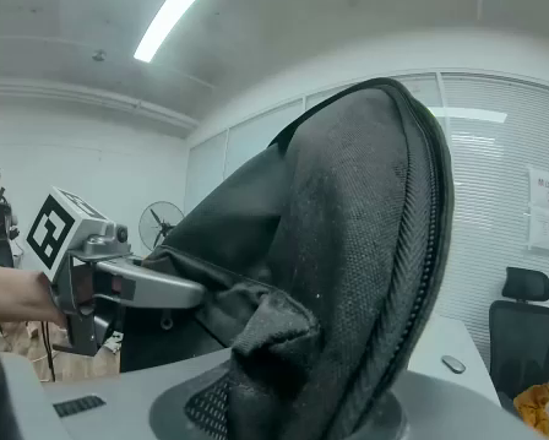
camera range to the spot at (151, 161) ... 254.4 cm
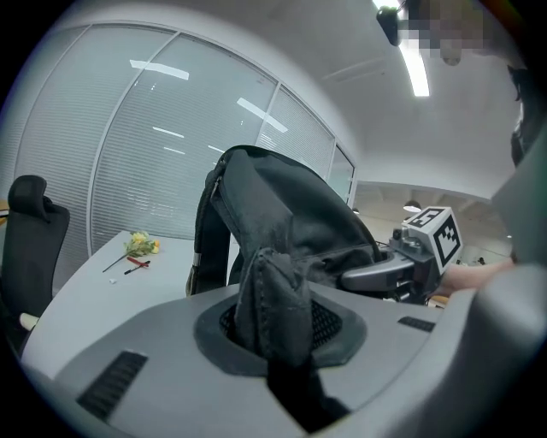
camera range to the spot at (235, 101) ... 78.9 cm
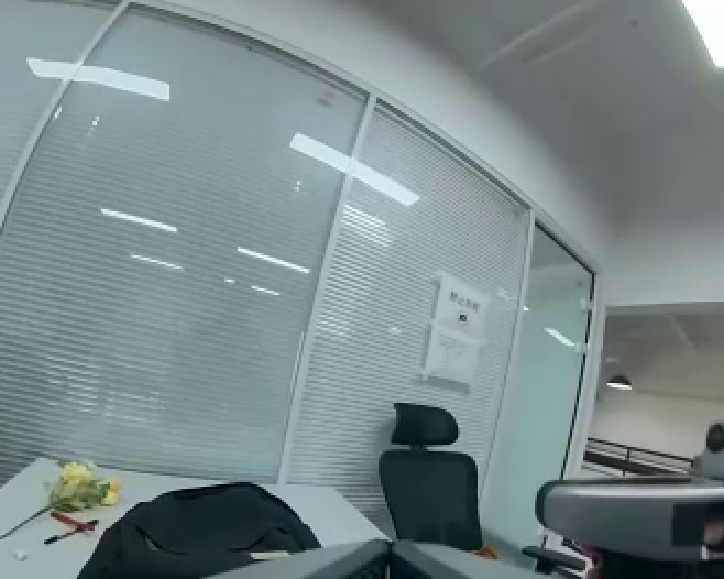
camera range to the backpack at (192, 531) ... 39.9 cm
